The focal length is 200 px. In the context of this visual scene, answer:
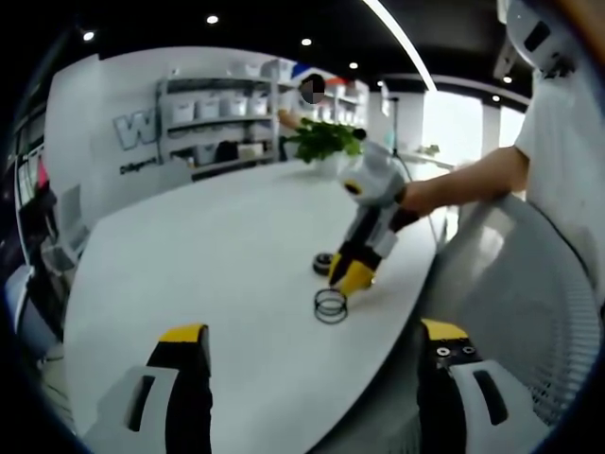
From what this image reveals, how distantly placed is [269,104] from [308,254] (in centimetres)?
277.3

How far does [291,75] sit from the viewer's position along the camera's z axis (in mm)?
2691

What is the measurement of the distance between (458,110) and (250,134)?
469.6cm

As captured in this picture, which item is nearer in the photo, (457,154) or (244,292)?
(244,292)

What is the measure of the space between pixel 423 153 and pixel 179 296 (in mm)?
4634

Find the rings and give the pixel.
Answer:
(331, 305)

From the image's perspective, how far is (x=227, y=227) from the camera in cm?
48.3

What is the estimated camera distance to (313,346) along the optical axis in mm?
204

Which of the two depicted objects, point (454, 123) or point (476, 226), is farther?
point (454, 123)

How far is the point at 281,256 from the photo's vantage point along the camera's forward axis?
36.9cm

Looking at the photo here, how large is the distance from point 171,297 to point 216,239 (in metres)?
0.19

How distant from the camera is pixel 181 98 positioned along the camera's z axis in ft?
5.70

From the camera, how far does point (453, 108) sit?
3186mm

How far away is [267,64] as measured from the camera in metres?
2.06

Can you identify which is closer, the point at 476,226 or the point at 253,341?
the point at 253,341

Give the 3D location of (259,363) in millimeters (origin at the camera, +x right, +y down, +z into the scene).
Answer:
(-54, 143, 182)

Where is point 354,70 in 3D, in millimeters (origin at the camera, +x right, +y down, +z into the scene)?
(1115, -3902, 3584)

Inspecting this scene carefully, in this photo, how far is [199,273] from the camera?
0.32 m
